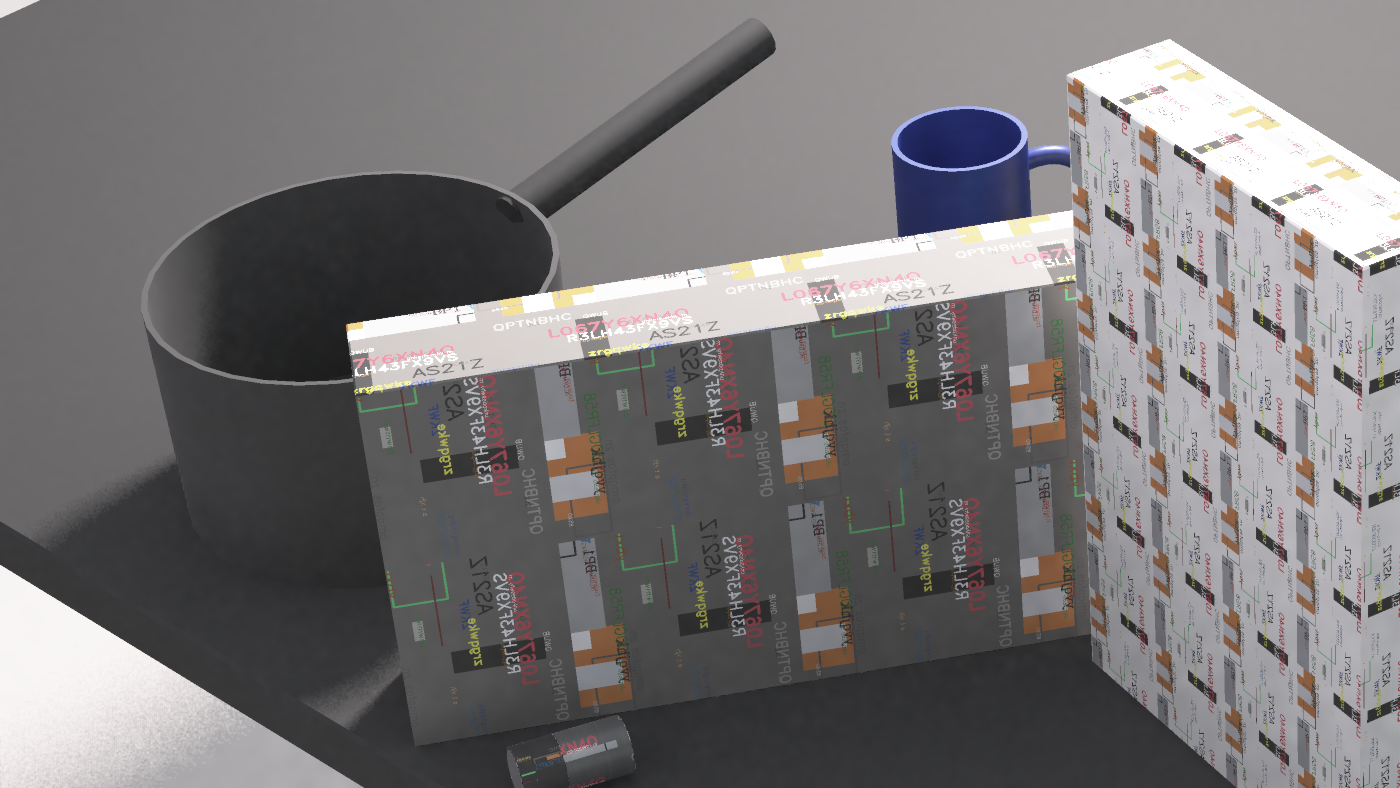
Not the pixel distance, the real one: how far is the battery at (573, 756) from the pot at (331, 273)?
Approx. 0.38 m.
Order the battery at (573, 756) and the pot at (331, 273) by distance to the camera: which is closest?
The battery.
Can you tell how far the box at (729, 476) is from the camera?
Approx. 1.54 m.
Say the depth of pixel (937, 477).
Approx. 1.55 m.
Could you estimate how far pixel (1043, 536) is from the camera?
Approx. 1.58 m.
